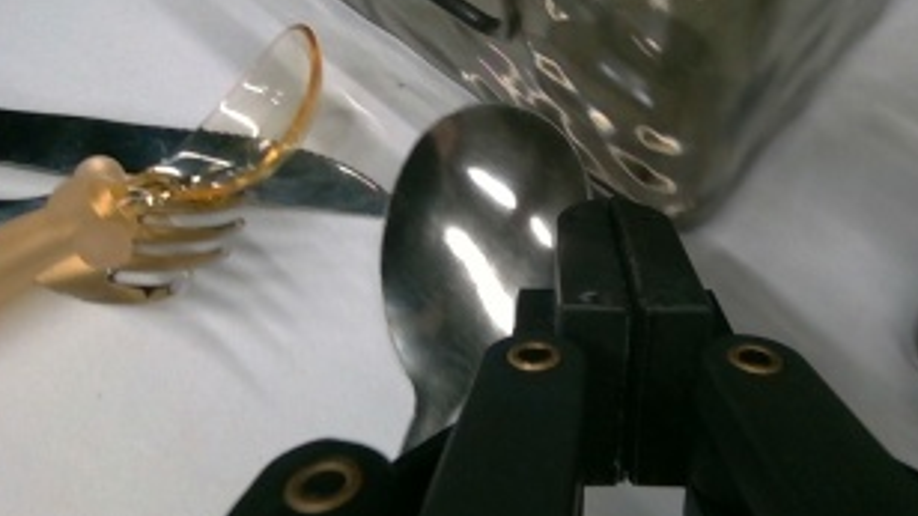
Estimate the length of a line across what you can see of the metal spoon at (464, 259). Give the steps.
Actual size ≈ 4.5 cm
Opposite edges: (415, 394), (519, 109)
Apparent size = √((519 − 415)² + (394 − 109)²) = 303 px
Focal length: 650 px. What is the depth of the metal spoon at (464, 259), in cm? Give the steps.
Distance = focal length × actual size / apparent size = 650 × 4.5 / 303 = 9.7 cm
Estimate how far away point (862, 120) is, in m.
0.123
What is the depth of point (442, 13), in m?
0.111
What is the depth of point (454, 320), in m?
0.092
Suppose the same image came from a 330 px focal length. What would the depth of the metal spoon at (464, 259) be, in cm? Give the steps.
Distance = focal length × actual size / apparent size = 330 × 4.5 / 303 = 4.9 cm
